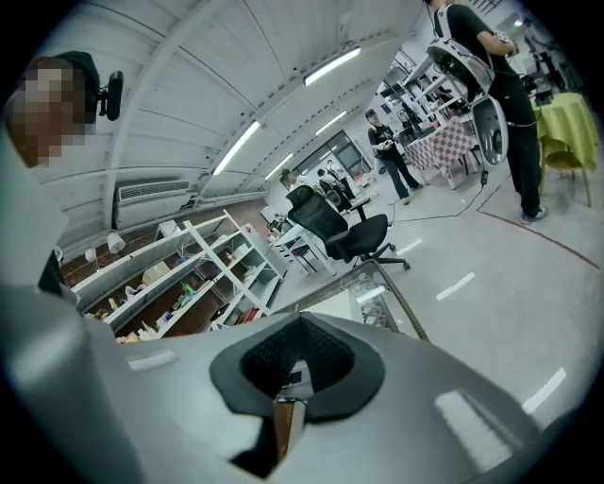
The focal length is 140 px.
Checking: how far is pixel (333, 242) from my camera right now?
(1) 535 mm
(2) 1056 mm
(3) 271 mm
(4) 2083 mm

2

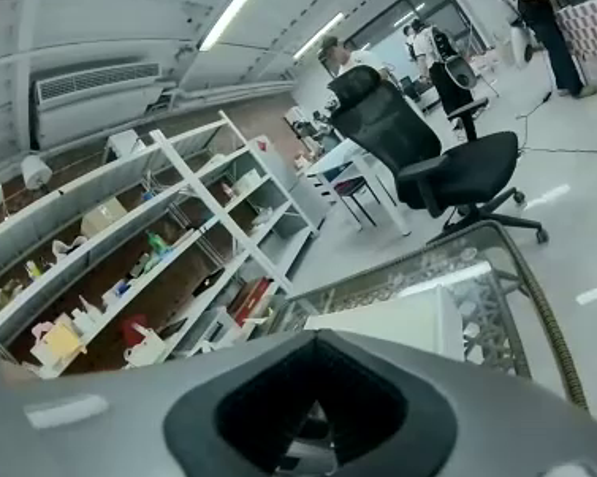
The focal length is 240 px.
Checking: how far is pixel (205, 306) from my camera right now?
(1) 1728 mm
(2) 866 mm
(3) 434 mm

1

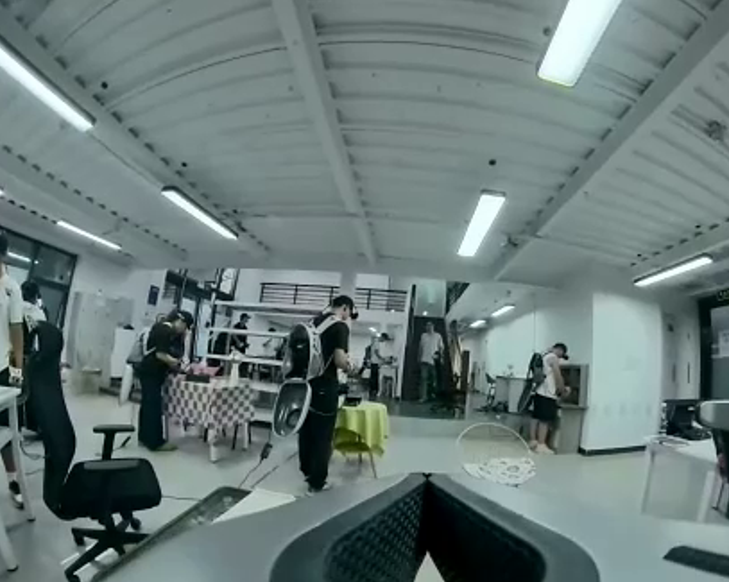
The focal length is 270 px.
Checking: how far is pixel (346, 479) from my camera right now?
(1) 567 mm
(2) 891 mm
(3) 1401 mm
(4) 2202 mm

4

